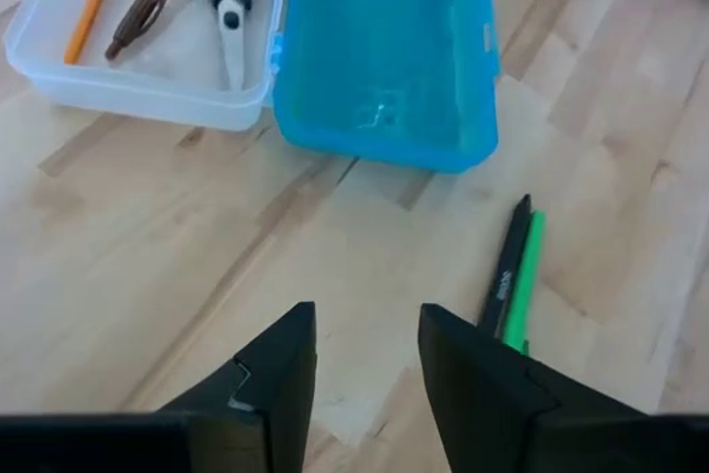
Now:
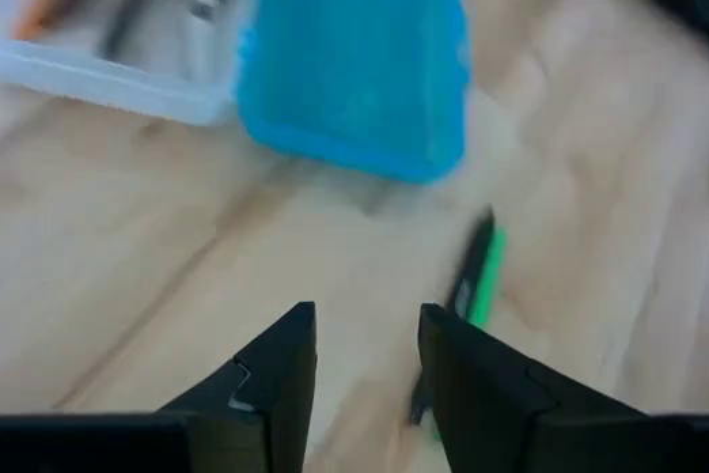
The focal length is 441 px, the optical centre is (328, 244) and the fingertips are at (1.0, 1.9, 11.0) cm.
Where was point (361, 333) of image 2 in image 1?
[402, 326]
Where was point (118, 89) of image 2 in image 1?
[162, 102]
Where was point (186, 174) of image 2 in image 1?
[229, 178]
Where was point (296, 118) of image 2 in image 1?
[329, 117]
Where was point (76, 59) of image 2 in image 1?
[121, 76]
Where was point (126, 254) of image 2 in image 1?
[177, 259]
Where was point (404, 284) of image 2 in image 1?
[440, 276]
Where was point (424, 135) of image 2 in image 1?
[454, 126]
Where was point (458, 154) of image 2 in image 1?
[491, 141]
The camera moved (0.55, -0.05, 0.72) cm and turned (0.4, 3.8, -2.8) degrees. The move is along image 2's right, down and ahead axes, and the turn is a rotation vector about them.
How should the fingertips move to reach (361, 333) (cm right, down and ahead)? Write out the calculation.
In image 1: (402, 326)
Lens distortion: small, but the shift is too small to rely on once the turn is undone
Depth ≈ 23.5 cm
Right of the camera = (x - centre x) * depth / focal length = (361 - 328) * 23.5 / 441 = 1.8 cm
Down from the camera = (y - centre y) * depth / focal length = (333 - 244) * 23.5 / 441 = 4.7 cm
From the fingertips = (right, down, depth) - fingertips = (1.8, 4.7, 23.5) - (1.0, 1.9, 11.0) = (0.8, 2.8, 12.5) cm
Between the fingers? no
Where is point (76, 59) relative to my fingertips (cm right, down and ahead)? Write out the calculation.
In image 1: (121, 76)
Lens distortion: small
Without the rotation = (121, 76) rotated by (-0.4, -3.8, 2.8) degrees = (94, 63)
Disparity in x = 94 - 76 = 18 px
Pixels from centre = 94 - 328 = -234 px
Depth = (focal length * move right - pixels from centre * move ahead) / disparity = (441 * 0.55 - (-234) * 0.72) / 18 = (242.55 - (-168.48)) / 18 = 411.03 / 18 = 22.8 cm
Right of the camera ≈ -13.2 cm
Down from the camera ≈ -9.7 cm
From the fingertips = (right, down, depth) - fingertips = (-13.2, -9.7, 22.8) - (1.0, 1.9, 11.0) = (-14.2, -11.6, 11.8) cm
Between the fingers? no
